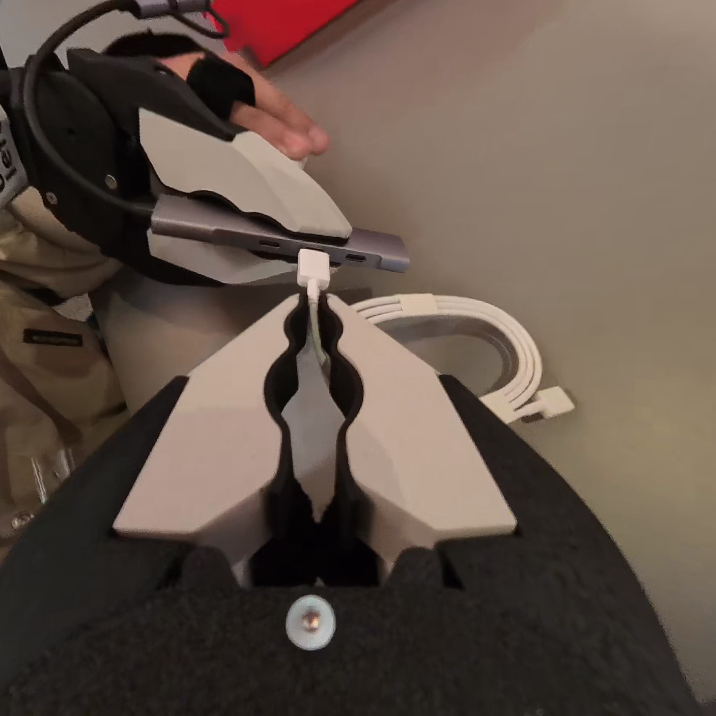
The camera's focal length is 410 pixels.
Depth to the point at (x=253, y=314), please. ~26 cm.
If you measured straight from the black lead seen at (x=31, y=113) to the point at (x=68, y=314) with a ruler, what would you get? ~21 cm.
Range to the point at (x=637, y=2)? ~25 cm.
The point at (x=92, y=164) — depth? ~16 cm.
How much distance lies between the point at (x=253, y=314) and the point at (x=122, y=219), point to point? ~10 cm.
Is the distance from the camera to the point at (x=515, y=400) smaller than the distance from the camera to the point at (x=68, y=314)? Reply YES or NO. YES.
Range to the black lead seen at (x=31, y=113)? ~14 cm.
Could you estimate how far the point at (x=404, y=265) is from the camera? ~17 cm.
